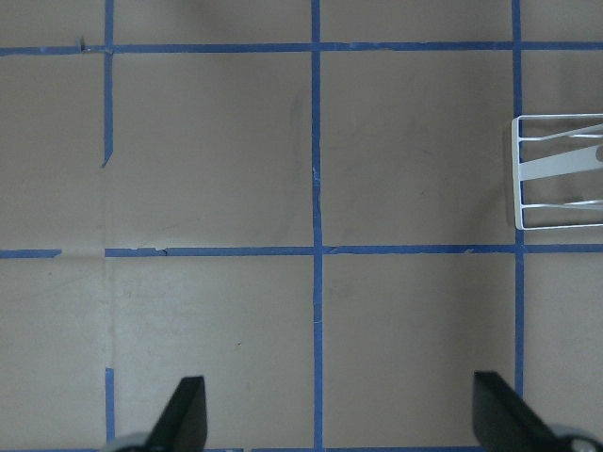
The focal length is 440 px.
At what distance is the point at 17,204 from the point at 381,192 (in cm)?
42.8

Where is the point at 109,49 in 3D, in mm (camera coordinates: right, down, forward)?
(-227, -207, 512)

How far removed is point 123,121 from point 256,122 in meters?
0.156

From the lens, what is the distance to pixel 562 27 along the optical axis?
20.21 inches

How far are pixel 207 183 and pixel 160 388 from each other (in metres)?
0.248

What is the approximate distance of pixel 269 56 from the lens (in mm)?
513

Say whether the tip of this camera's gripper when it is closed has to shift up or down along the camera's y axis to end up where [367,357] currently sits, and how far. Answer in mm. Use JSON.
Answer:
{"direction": "down", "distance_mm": 97}

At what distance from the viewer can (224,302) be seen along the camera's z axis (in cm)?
51.5

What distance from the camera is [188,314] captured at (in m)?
0.515

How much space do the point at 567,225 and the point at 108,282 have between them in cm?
54.3

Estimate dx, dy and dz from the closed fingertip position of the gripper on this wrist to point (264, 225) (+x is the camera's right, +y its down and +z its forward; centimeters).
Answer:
(-5.8, -5.8, 35.5)

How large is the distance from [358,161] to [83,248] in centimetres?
33.9

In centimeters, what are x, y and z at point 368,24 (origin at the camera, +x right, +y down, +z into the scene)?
(7.7, -23.6, 51.2)

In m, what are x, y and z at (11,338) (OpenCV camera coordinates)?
(-0.345, 0.133, 0.515)

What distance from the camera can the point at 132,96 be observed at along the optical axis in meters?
0.513

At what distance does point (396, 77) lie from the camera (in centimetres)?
51.3

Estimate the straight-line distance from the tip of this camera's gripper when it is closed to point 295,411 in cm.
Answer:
39.2

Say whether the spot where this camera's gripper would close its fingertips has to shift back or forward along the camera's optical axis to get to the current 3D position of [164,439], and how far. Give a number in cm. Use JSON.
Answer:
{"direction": "back", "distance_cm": 5.0}

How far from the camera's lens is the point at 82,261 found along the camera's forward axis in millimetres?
514

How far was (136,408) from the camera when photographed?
0.516 m

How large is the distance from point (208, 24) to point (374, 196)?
11.02 inches

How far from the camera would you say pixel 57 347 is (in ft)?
1.691
